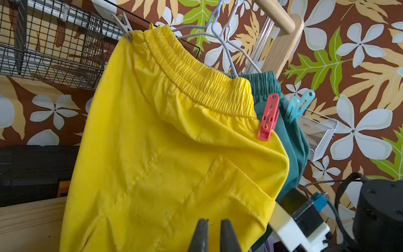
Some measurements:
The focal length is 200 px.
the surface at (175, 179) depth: 28.0 cm
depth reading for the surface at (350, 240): 22.8 cm
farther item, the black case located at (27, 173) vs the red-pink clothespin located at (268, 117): the black case
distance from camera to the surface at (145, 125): 33.2 cm
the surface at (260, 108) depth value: 25.2 cm
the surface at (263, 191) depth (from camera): 20.8 cm
